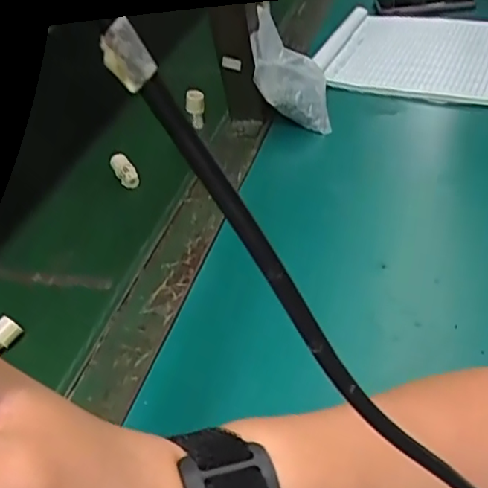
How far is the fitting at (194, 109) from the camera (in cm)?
68.0
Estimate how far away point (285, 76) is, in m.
0.626
